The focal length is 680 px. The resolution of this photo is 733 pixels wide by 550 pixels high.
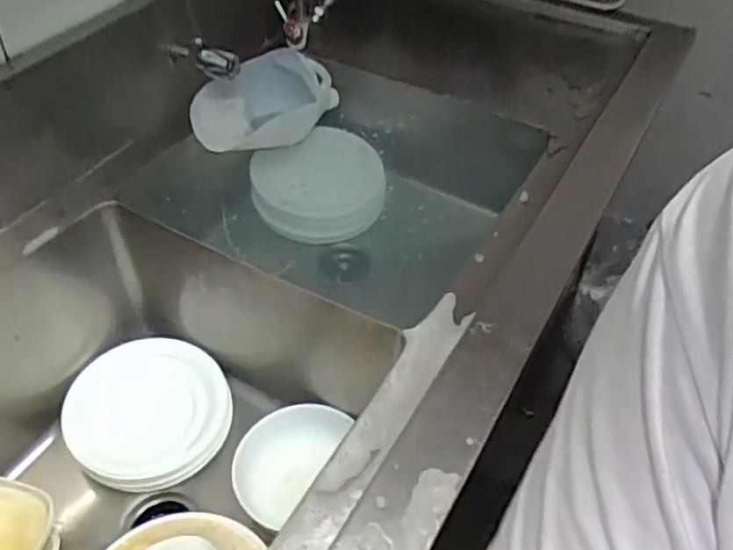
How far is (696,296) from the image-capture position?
0.22 metres

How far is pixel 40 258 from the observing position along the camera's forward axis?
0.96 metres

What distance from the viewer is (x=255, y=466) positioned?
980mm

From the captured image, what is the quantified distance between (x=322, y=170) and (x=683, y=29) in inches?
30.01

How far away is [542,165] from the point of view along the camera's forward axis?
42.04 inches

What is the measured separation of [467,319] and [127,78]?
662 mm

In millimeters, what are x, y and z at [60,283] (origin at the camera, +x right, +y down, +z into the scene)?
(-463, 13, 1024)

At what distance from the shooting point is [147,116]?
115.7 cm

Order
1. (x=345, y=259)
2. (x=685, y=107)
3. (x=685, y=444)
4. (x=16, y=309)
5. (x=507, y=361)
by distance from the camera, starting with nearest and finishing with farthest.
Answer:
(x=685, y=444) → (x=507, y=361) → (x=16, y=309) → (x=345, y=259) → (x=685, y=107)

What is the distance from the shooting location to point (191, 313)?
1.00m

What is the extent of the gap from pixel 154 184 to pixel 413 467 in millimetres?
606

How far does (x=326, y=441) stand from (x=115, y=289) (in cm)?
43.5

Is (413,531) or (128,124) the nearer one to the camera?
(413,531)

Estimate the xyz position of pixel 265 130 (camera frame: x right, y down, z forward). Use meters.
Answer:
(-0.170, -0.243, 1.144)

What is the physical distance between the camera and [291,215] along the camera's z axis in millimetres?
1136

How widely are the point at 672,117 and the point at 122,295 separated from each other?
113.7cm

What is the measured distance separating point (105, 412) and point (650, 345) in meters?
0.92

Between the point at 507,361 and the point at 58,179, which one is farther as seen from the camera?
the point at 58,179

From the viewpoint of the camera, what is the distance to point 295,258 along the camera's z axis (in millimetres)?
1147

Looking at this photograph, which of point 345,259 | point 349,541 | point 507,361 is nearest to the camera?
point 349,541

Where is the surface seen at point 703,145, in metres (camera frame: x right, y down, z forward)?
(0.743, -0.285, 1.504)

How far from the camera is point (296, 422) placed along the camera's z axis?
990 millimetres

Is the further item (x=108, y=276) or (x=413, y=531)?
(x=108, y=276)
